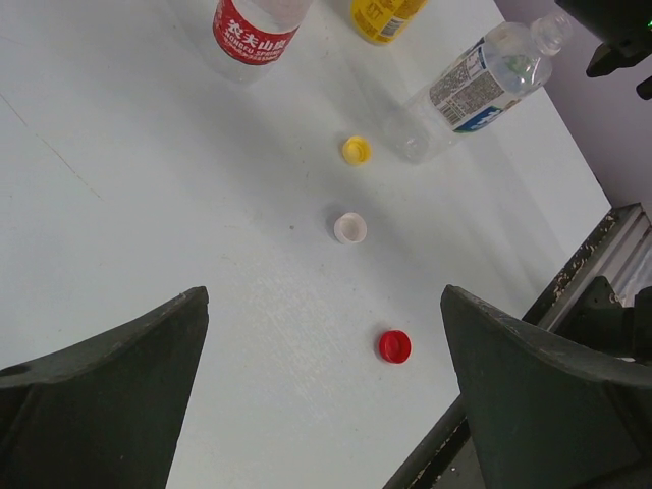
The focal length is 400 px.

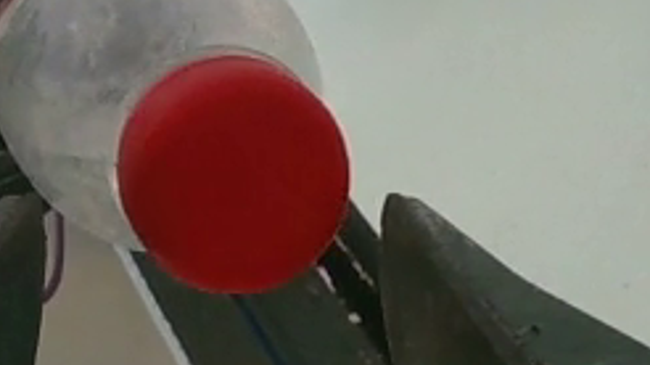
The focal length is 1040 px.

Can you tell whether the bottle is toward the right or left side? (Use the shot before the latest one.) Right
